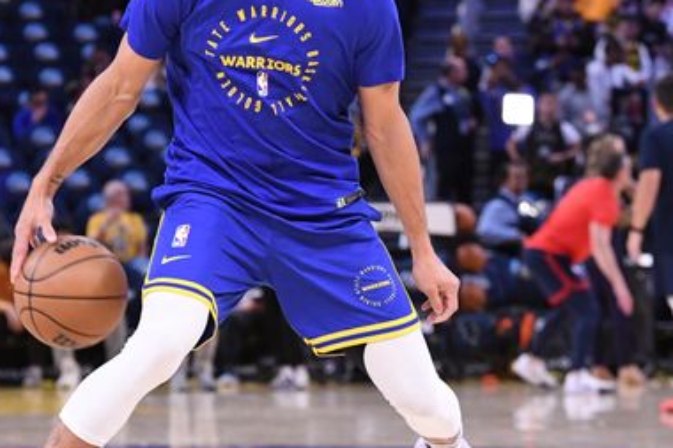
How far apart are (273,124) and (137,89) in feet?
1.26

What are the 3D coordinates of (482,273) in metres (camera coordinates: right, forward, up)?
(1.17, 18.44, -0.40)

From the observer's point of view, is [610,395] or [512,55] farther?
[512,55]

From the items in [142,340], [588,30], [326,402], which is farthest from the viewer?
[588,30]

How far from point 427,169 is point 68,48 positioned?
445 cm

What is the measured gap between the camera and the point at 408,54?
2355cm

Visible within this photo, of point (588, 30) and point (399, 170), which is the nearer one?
point (399, 170)

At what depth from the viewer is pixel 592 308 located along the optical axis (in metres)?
16.9

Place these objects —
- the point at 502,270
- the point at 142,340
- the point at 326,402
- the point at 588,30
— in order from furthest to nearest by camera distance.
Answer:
the point at 588,30
the point at 502,270
the point at 326,402
the point at 142,340

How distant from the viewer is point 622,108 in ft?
67.9

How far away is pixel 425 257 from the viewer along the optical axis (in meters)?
6.07

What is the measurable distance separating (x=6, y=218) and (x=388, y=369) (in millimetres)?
13479

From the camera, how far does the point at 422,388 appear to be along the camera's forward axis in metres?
6.05

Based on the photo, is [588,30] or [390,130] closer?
[390,130]

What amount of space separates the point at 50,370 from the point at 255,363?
1.75 m

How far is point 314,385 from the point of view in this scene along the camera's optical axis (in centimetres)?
1837

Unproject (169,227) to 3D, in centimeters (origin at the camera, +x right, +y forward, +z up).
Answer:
(-44, 592, -1)

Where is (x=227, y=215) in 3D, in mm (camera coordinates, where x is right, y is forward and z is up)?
(-283, 5910, 23)

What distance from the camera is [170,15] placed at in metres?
5.87

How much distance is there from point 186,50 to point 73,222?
13140 mm

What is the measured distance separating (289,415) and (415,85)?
10414 millimetres

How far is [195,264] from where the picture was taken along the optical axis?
5.81 meters

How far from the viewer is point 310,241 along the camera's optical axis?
5.95 metres
